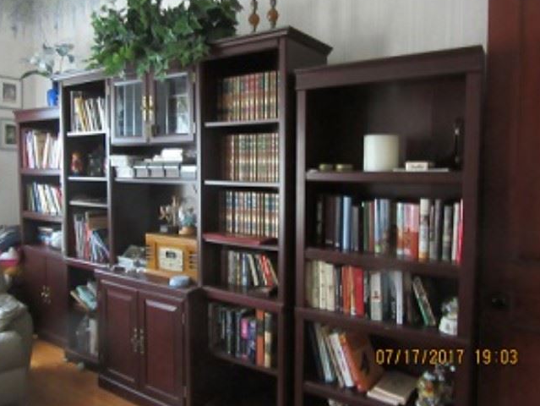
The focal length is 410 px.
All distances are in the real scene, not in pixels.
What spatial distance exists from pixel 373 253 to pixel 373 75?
0.71 metres

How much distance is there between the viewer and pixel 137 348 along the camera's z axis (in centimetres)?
226

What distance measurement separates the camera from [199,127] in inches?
79.3

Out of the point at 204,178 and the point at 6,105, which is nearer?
the point at 204,178

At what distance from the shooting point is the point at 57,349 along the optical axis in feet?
9.79

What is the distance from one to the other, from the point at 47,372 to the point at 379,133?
8.31 feet

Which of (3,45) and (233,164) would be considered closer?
(233,164)

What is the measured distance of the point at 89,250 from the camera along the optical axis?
2710 millimetres

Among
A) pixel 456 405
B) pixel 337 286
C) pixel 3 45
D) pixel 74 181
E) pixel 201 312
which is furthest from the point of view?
pixel 3 45

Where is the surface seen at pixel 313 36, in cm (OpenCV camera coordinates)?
(22, -85, 212)

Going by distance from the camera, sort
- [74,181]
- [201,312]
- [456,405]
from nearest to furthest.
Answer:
[456,405] < [201,312] < [74,181]

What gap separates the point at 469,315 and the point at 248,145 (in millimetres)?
1173

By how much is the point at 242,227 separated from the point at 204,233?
0.20 metres

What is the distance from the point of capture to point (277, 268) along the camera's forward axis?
77.7 inches

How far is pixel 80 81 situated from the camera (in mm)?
2548

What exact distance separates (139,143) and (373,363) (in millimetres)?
1651

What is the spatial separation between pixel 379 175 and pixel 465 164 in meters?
0.30

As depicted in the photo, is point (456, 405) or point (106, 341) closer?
point (456, 405)

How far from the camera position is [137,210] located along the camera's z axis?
8.63 ft

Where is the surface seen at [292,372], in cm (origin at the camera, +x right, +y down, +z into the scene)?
(10, 78, 192)

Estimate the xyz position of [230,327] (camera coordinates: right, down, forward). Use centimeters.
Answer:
(-20, 63, 209)

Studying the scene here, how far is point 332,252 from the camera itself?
68.8 inches

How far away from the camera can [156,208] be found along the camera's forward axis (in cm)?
274
